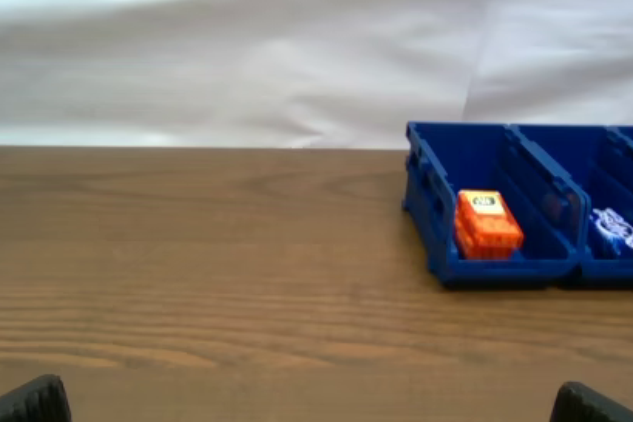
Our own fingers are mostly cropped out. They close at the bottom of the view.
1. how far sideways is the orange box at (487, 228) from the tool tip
12.7 centimetres right
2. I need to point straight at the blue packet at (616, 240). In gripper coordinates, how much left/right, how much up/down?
23.1 centimetres right, then 11.0 centimetres down
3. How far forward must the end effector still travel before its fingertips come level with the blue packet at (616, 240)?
about 28.9 centimetres
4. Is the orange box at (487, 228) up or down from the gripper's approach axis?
down
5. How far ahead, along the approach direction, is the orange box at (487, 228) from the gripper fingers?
about 28.4 centimetres
